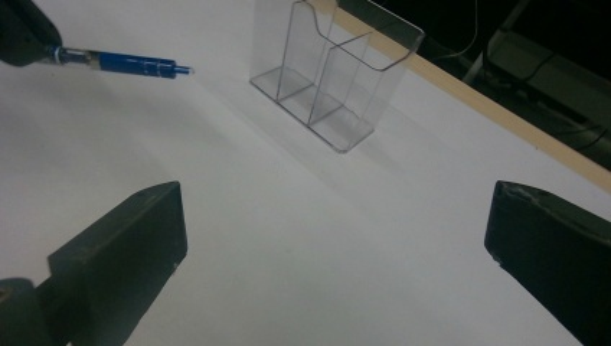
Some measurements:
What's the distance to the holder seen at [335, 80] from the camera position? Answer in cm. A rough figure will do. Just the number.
24
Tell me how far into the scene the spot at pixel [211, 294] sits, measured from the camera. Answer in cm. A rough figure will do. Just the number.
18
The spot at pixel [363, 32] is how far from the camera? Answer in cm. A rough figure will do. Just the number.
26
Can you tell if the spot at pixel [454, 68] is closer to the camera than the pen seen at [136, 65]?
No
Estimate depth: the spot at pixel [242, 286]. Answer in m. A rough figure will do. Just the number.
0.19
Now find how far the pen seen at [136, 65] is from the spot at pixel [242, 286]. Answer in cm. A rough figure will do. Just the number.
15
